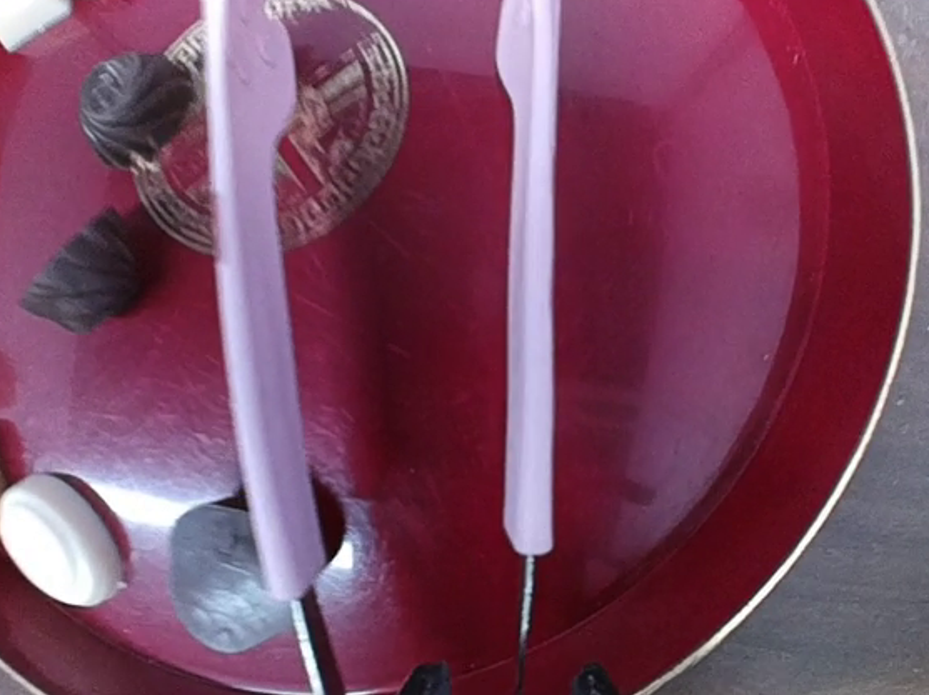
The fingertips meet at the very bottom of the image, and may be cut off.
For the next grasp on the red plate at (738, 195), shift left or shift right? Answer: right
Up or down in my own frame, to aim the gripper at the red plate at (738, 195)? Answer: up
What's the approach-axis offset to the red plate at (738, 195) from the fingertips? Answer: 6.7 cm
